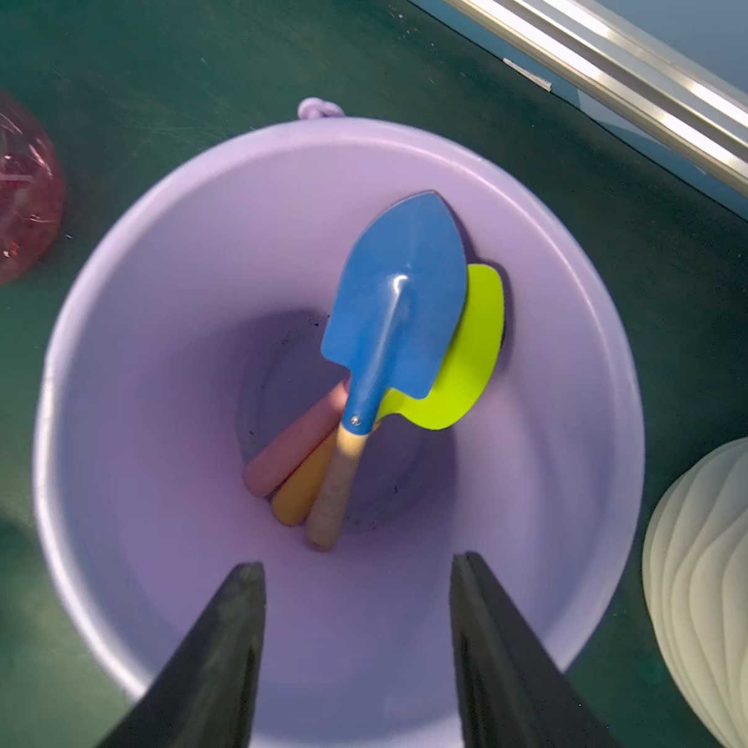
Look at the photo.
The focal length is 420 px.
If this picture were projected onto a screen, which side would the bucket near (x=185, y=364) be on for the audience in front: right or left?
Answer:
Left
As a diptych made by cutting this image in two, which panel shows the part of the bucket near (x=185, y=364), right or left?
Answer:
Left
